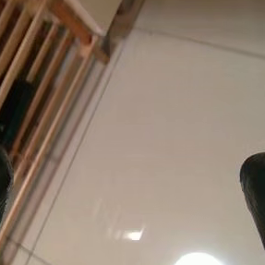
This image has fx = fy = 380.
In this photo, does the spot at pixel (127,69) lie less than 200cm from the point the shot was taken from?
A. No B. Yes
B
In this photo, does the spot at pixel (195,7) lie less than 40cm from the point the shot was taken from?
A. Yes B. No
B
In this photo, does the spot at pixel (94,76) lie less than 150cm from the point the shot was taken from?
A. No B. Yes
B
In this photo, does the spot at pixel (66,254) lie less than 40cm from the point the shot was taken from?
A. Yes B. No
B
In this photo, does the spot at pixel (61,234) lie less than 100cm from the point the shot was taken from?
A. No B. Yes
B
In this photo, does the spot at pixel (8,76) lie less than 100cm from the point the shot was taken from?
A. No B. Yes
B
